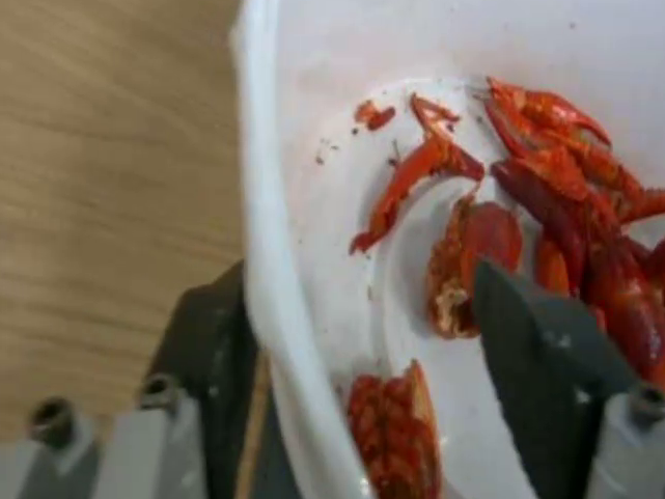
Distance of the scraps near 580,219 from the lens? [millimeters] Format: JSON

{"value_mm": 198}

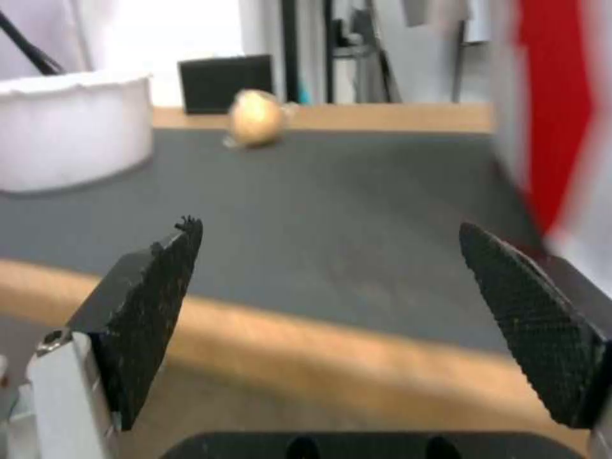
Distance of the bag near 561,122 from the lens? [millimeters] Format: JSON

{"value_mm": 175}

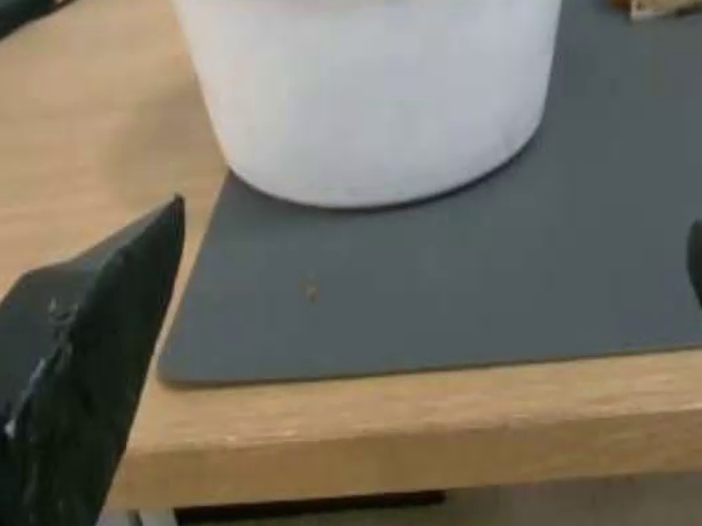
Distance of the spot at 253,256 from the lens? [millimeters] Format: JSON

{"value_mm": 318}

